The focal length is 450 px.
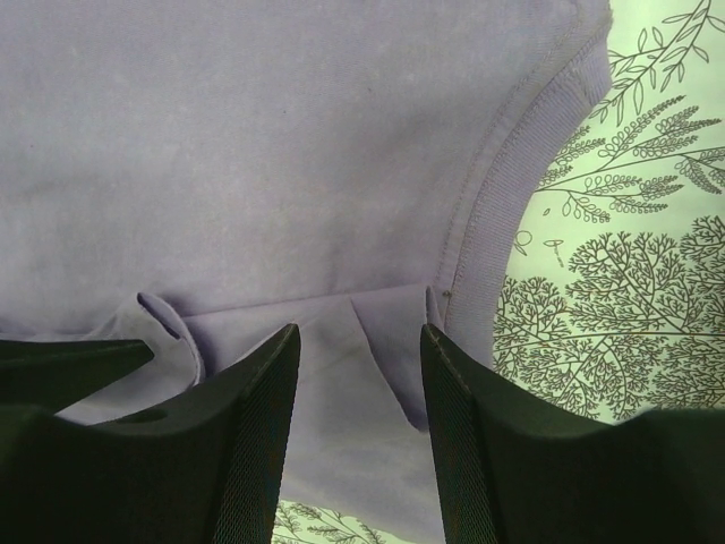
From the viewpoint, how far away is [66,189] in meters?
0.20

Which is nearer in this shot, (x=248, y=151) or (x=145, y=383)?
(x=248, y=151)

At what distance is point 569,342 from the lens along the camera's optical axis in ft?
0.58

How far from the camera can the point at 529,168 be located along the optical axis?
0.15 m

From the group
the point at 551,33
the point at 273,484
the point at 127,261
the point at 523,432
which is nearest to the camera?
the point at 523,432

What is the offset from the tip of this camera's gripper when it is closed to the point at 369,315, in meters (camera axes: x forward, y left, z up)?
(0.028, -0.004, 0.004)

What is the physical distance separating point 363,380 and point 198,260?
0.09 meters

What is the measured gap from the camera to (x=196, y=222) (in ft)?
0.62

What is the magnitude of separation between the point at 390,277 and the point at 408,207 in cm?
2.9

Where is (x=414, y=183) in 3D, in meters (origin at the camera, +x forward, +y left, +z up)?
(0.166, -0.019, 0.035)

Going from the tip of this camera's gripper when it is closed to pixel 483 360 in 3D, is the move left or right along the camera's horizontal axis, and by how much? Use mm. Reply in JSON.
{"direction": "right", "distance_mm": 50}

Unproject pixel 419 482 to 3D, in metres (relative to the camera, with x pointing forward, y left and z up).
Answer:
(0.202, -0.026, -0.093)

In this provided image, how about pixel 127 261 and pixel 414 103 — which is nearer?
pixel 414 103

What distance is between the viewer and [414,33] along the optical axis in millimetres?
150

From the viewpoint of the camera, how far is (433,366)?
0.12 metres

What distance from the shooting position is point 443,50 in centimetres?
15.0

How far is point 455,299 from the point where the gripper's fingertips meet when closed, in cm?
4.5

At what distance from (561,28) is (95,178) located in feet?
0.63

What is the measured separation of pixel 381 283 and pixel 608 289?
0.283 ft

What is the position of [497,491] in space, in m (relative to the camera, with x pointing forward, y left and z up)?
(0.066, -0.020, -0.032)

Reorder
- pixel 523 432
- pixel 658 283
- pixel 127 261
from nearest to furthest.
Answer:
pixel 523 432 → pixel 658 283 → pixel 127 261

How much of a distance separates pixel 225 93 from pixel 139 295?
9.9 cm

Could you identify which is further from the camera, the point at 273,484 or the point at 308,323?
the point at 308,323

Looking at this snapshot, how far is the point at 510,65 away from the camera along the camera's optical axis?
147 mm

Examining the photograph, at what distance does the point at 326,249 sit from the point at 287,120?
52 mm

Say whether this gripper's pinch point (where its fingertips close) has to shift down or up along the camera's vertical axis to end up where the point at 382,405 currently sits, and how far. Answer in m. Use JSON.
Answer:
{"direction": "down", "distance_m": 0.034}

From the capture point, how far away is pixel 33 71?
0.598 feet
